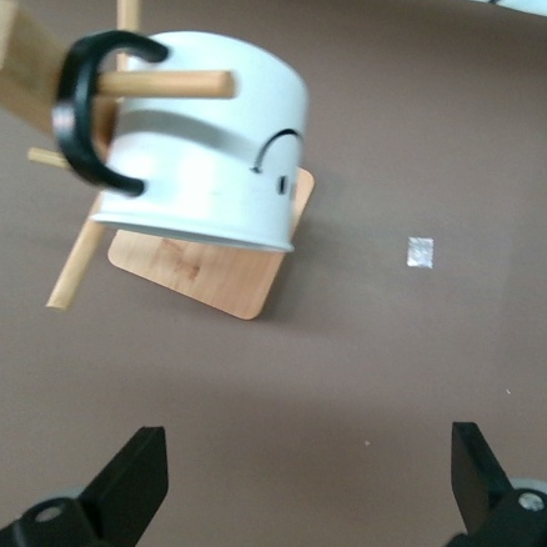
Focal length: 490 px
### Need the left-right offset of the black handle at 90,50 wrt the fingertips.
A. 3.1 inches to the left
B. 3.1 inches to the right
A

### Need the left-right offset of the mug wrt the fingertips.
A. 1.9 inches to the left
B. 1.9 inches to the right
A

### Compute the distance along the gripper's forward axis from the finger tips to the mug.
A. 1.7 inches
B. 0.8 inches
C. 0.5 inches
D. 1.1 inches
A

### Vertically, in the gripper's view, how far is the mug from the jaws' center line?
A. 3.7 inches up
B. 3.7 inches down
A

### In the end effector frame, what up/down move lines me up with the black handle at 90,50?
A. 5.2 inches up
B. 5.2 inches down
A

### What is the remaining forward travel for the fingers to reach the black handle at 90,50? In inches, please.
0.7 inches

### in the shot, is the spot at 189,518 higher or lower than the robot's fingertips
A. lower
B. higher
A

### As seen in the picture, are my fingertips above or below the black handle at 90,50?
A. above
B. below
B

